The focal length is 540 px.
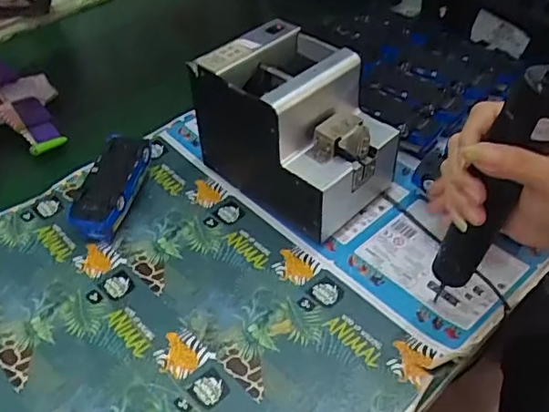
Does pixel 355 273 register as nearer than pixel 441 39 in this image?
Yes

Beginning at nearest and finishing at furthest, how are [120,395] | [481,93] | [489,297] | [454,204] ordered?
[454,204]
[120,395]
[489,297]
[481,93]

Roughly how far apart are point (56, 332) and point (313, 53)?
37.7cm

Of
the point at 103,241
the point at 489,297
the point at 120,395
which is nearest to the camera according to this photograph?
the point at 120,395

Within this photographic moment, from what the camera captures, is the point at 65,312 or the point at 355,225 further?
the point at 355,225

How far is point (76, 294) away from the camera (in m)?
0.527

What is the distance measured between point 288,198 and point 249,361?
164 millimetres

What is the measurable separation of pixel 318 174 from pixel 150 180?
0.231 meters

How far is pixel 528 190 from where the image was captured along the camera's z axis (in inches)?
13.86

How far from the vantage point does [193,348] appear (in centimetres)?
48.4

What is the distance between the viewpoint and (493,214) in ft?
1.306

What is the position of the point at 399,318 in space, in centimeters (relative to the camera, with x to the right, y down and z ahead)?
(11.5, 10.3, 49.8)

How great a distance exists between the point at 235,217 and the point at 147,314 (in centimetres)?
14.6

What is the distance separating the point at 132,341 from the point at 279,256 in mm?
161

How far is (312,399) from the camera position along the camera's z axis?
445 mm

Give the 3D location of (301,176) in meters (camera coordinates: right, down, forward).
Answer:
(0.026, -0.028, 0.519)

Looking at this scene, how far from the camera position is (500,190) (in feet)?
1.240

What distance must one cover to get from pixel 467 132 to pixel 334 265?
21.1 cm

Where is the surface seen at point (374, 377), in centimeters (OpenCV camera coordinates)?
(8.4, 14.4, 45.8)

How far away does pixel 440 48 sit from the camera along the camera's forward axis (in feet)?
2.281

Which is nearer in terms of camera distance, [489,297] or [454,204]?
[454,204]

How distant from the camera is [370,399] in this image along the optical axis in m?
0.443

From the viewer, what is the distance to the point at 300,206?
1.761 ft
